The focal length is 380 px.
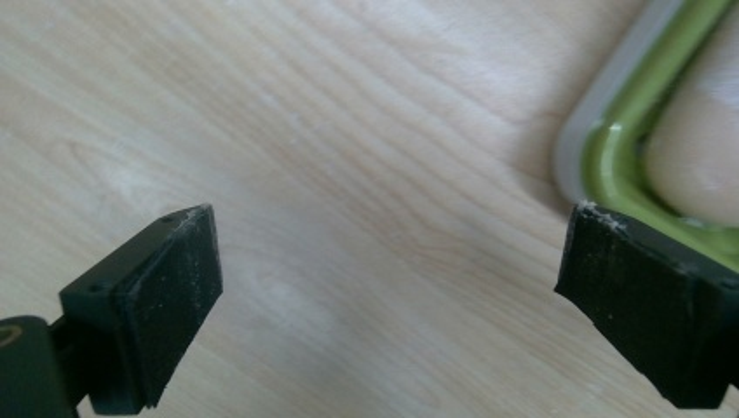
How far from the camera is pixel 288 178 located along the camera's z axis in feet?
0.52

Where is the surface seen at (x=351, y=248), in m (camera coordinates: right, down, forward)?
(-0.008, 0.017, 0.164)

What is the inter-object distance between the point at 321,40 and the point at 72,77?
0.10 meters

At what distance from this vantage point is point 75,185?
0.539ft

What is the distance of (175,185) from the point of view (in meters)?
0.16

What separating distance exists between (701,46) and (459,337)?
140 mm

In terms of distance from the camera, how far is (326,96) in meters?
0.15

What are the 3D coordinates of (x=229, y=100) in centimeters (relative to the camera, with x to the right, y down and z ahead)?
(-5.6, -4.4, 15.3)

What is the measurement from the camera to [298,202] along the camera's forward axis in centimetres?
16.1

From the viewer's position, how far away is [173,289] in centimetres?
7.3

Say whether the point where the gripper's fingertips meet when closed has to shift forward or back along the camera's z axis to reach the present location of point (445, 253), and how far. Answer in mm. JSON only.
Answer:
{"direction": "forward", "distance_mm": 50}

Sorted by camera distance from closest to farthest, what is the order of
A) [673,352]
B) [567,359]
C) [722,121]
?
[673,352] → [722,121] → [567,359]

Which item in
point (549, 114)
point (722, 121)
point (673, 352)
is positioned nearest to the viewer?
point (673, 352)

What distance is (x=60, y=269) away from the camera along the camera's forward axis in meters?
0.17

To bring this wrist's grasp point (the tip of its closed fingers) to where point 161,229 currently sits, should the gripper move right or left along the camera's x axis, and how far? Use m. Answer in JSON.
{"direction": "left", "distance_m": 0.052}

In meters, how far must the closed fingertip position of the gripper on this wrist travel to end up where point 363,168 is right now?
0.05

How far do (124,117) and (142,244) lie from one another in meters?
0.11

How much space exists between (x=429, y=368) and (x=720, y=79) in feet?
0.50

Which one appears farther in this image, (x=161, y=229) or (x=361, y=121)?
(x=361, y=121)

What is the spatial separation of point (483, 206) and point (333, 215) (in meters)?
0.06

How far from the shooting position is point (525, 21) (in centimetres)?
14.1

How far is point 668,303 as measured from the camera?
6.5cm

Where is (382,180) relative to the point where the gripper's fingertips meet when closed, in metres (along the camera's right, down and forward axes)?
(-0.003, -0.018, 0.044)

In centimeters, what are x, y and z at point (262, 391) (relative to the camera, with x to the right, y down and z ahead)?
(-5.1, 8.8, 18.2)

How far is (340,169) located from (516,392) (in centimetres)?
13.1

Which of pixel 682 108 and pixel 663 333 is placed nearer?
pixel 663 333

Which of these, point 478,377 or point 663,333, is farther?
point 478,377
